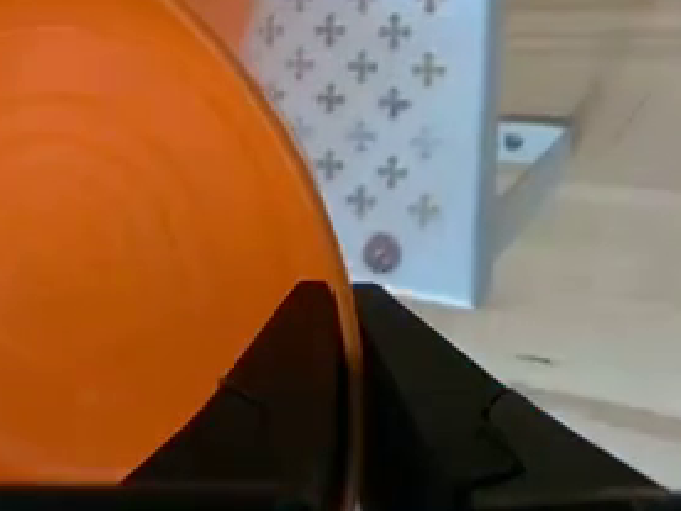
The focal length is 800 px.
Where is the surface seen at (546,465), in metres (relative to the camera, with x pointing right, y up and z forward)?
(0.016, -0.016, 0.064)

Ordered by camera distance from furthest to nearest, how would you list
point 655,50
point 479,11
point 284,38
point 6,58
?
point 655,50, point 284,38, point 479,11, point 6,58

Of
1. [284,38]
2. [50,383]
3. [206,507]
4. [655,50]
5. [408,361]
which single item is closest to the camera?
[206,507]

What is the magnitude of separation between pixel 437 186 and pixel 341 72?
0.035 metres

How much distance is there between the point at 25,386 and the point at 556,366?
242 mm

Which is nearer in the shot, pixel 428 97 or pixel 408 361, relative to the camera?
pixel 408 361

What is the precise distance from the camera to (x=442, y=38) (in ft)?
0.565

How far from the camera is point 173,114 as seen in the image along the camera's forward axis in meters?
0.119

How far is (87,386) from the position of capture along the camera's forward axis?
14.1 cm

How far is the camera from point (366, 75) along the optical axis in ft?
0.599

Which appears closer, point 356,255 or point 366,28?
point 366,28

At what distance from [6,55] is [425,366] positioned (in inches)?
3.38

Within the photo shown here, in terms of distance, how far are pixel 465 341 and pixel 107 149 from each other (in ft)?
0.811

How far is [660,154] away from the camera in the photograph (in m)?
0.292

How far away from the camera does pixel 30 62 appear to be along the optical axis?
4.83 inches

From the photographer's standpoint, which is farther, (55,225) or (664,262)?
(664,262)

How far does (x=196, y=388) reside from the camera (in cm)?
13.3

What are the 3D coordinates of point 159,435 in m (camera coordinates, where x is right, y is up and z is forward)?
(-0.032, -0.031, 0.139)

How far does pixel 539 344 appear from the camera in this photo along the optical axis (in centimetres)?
33.7

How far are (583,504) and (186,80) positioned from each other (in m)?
0.087

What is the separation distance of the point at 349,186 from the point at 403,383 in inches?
4.69

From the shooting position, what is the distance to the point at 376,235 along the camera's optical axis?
0.642 ft

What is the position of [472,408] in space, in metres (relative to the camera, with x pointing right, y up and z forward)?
(0.012, -0.013, 0.073)
